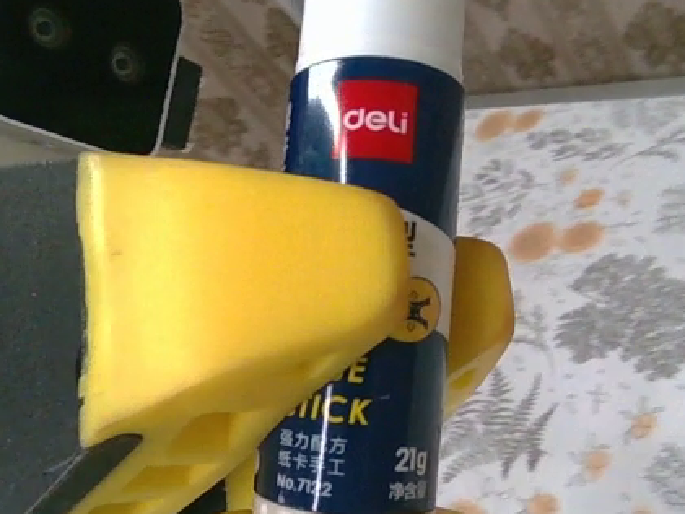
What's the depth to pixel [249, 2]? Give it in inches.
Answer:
I'd estimate 28.9 inches.
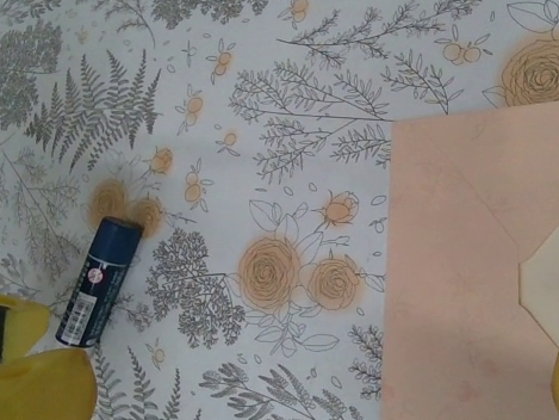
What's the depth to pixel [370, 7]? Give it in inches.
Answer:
I'd estimate 10.2 inches.
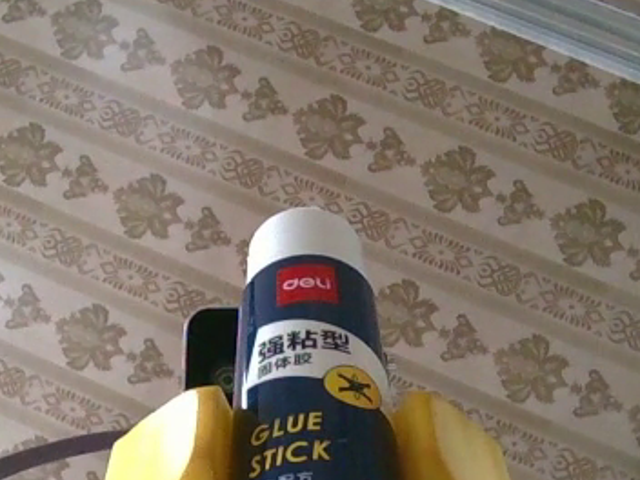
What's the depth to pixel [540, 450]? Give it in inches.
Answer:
I'd estimate 26.0 inches.
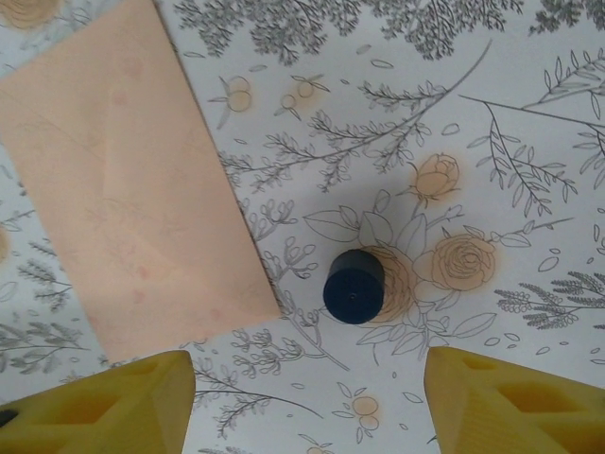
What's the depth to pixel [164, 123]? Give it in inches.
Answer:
I'd estimate 6.8 inches.
